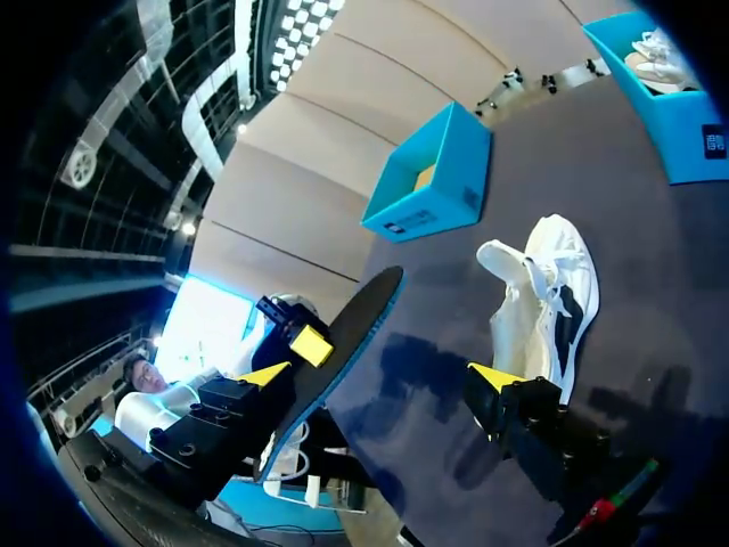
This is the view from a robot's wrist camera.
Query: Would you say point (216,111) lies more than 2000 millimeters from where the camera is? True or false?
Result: true
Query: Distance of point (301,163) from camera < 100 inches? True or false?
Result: true
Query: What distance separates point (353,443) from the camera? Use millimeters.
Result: 562 millimeters
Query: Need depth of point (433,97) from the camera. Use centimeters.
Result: 187.0 centimeters
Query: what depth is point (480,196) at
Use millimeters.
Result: 474 millimeters
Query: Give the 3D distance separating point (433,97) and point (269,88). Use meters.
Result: 5.677 meters
